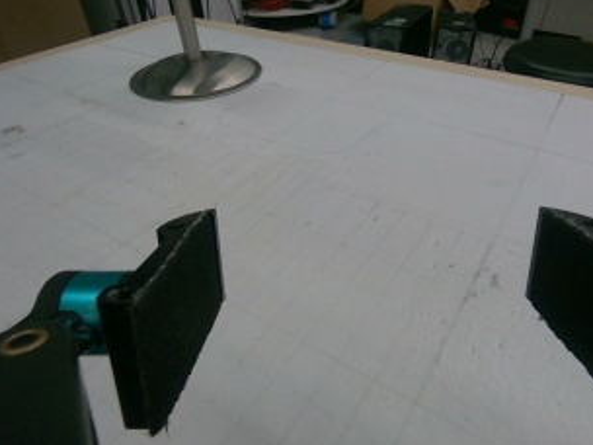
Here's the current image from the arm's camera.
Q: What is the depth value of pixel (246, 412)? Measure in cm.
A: The depth is 18 cm.
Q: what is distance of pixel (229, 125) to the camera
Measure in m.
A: Maybe 0.40 m.
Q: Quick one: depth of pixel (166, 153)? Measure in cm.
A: Somewhere near 36 cm.
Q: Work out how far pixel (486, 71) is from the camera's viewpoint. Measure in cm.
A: 47 cm.
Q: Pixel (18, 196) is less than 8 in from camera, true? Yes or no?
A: No
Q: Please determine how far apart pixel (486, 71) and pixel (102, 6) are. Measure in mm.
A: Roughly 2087 mm.
